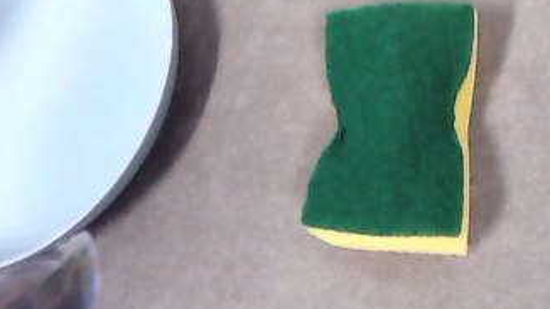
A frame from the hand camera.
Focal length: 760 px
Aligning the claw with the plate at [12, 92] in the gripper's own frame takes 19 cm to the left and 7 cm down.
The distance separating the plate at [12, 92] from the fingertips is 34 cm.
